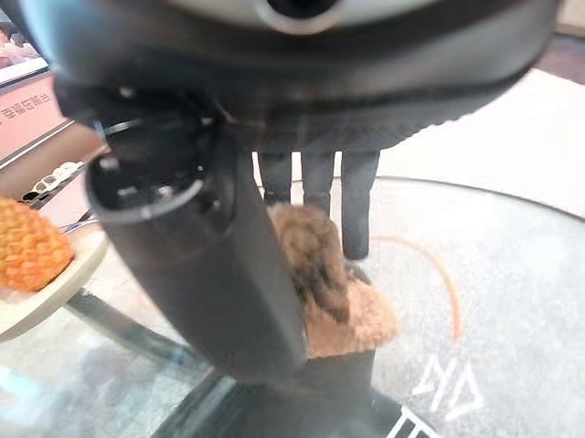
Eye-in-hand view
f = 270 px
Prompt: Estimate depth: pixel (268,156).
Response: 10.3cm.

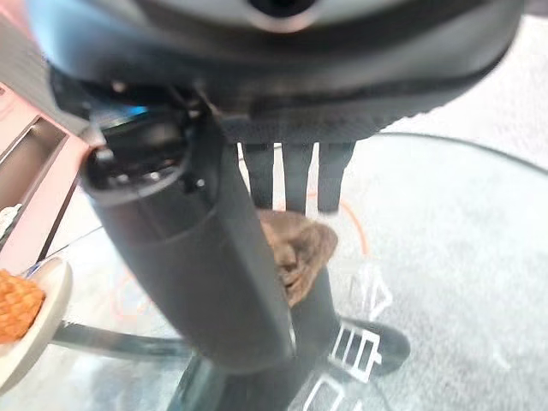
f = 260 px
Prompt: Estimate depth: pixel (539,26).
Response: 58.1cm.

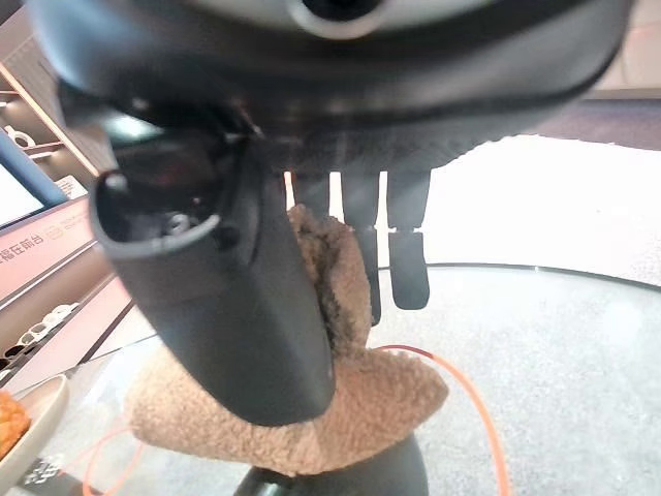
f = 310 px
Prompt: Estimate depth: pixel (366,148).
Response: 6.2cm.

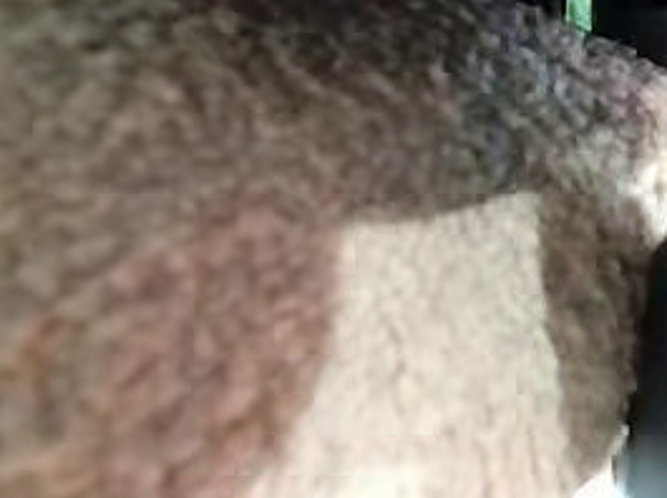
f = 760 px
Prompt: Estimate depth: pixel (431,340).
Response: 6.8cm.

